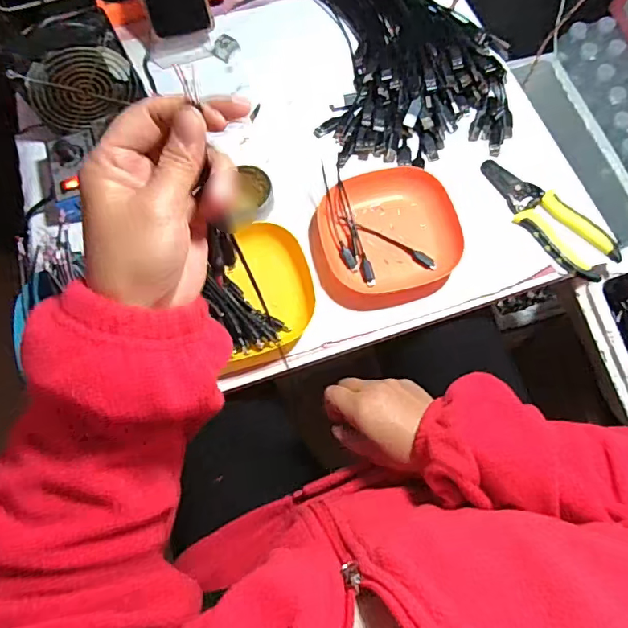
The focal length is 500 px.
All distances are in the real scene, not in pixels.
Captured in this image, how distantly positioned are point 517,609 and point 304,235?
0.39 m

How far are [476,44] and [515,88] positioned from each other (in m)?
0.07

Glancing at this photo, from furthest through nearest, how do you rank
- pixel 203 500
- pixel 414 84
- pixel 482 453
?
pixel 414 84
pixel 203 500
pixel 482 453

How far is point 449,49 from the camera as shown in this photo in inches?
22.07

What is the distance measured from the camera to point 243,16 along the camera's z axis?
65.5 centimetres

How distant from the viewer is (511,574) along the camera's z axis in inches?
10.16

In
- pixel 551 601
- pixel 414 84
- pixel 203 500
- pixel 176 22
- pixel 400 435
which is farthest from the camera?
pixel 176 22

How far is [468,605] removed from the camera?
23.5cm

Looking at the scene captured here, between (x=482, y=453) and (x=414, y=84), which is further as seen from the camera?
(x=414, y=84)

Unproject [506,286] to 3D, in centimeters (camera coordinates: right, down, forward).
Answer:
(19.5, -2.9, 49.2)

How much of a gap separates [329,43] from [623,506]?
59.3 cm

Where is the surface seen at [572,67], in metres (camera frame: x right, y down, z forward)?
(0.519, -0.498, 0.956)

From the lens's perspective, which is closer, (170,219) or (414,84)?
(170,219)

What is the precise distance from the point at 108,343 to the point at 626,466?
1.173 ft

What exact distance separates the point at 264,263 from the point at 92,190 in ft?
0.82

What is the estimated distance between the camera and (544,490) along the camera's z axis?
364 millimetres

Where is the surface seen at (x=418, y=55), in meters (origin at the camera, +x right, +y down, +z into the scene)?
(0.124, -0.308, 0.569)

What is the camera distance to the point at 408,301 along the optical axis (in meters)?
0.50

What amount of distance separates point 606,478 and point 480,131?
38.2 cm

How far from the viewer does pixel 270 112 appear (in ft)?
1.95

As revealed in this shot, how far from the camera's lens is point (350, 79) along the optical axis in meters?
0.60

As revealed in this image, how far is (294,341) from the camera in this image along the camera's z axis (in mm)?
491

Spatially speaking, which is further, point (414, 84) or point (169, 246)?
point (414, 84)
